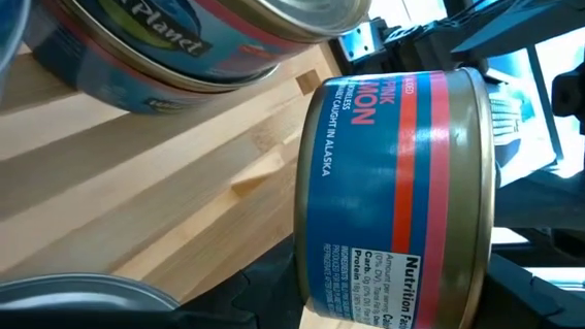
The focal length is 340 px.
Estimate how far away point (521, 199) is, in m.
0.161
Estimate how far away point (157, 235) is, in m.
0.120
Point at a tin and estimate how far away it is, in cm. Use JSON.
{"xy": [219, 38], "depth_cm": 8.4}
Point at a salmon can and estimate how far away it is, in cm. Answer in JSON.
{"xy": [395, 181], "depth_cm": 7.0}
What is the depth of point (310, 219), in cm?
7.6
